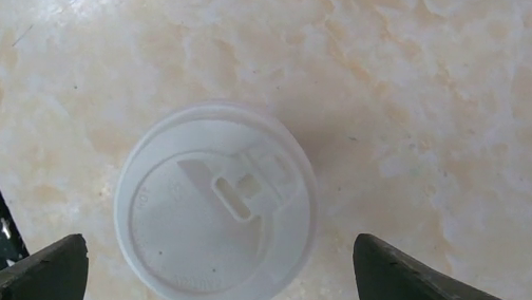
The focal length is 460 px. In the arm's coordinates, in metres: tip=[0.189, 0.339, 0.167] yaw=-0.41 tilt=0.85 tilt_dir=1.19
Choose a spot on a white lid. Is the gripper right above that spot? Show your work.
White lid: at (214, 199)
Where the gripper would land: (224, 230)
Offset right in the image ~ -0.004 m
Offset up in the image ~ 0.012 m
Image right, in the arm's axes = (cos(yaw), sin(yaw)) = (cos(-0.41), sin(-0.41)) = (0.917, -0.399)
Image up, in the arm's axes = (-sin(yaw), cos(yaw)) = (0.399, 0.917)
Move = offset right * image right + offset up * image up = -0.004 * (0.917, -0.399) + 0.012 * (0.399, 0.917) = (0.001, 0.013) m
Goal = tip + move = (0.189, 0.339) + (0.001, 0.013) = (0.190, 0.352) m
Length of the move = sqrt(0.001**2 + 0.013**2) = 0.013 m
Lined up (within 0.02 m)? 0.013 < 0.02, so yes
